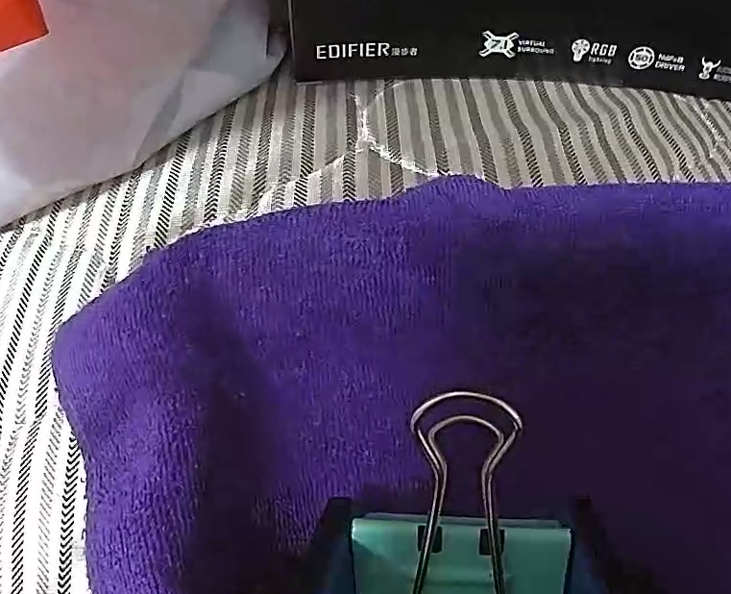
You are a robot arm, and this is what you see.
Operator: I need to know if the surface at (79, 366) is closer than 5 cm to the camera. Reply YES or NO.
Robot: NO
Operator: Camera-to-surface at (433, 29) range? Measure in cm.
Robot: 21.3
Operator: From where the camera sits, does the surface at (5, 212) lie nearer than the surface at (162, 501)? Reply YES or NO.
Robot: NO
